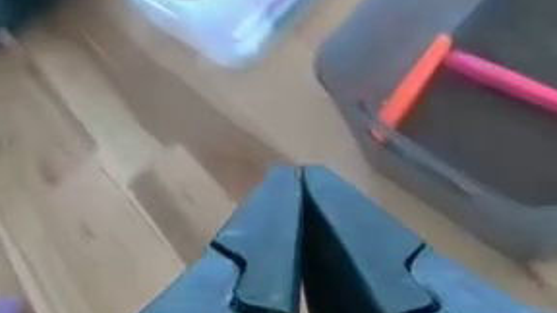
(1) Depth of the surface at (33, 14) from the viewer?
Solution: 21 in
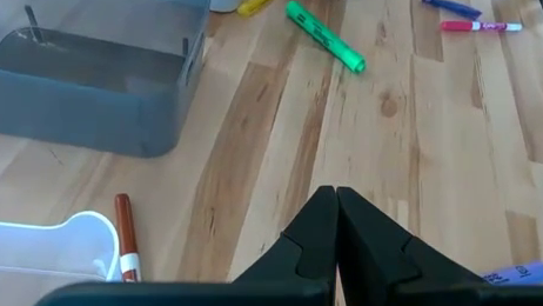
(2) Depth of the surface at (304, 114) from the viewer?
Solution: 14 in
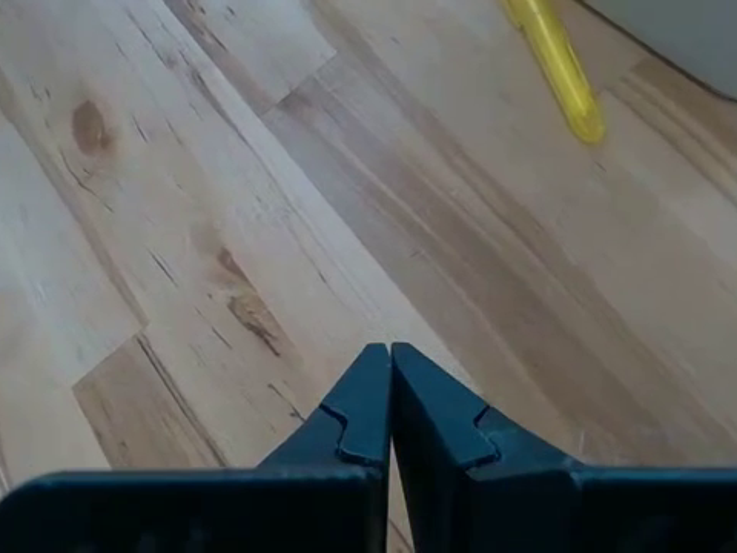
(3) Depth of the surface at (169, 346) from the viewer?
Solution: 8 in
